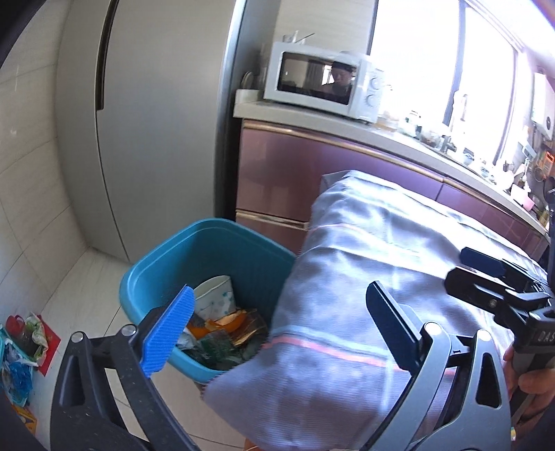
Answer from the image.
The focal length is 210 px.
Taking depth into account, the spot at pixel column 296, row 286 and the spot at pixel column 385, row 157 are 0.579 meters apart.
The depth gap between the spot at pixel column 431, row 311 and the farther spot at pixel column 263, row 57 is 0.517 meters.
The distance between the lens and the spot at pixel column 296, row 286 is 0.194 meters.
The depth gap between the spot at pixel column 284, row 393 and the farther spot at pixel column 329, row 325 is 0.043 meters.
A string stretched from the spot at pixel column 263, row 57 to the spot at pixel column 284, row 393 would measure 0.992 meters.
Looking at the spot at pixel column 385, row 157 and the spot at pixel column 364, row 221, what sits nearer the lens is the spot at pixel column 364, row 221.
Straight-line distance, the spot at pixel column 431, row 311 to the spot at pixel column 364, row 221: 0.149 meters.
